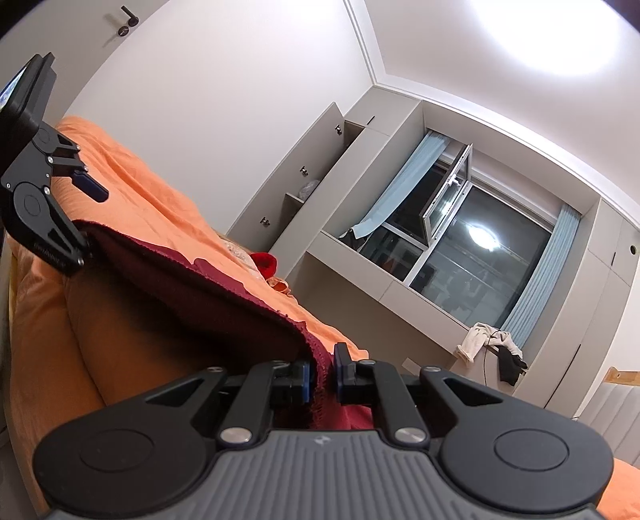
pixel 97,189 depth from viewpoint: 21.9 centimetres
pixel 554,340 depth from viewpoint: 144.3 centimetres
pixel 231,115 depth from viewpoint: 161.8 centimetres
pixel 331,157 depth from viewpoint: 252.6 centimetres
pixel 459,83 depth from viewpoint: 190.9 centimetres
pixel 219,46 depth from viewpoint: 122.7 centimetres
